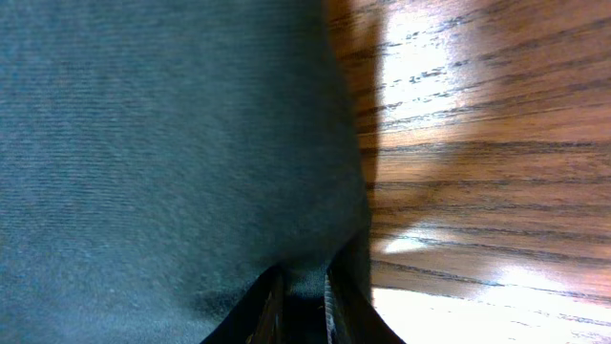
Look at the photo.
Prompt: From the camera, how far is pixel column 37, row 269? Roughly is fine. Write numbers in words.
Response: Ten centimetres

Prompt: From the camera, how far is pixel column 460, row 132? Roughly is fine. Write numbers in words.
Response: Seven centimetres

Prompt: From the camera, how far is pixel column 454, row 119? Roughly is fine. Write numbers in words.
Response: Seven centimetres

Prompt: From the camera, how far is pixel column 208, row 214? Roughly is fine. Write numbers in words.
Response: Nine centimetres

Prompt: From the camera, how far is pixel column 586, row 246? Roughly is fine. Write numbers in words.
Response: Six centimetres

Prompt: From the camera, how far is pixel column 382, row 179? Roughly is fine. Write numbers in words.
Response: Eight centimetres

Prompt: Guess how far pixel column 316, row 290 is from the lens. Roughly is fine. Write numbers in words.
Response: Nine centimetres

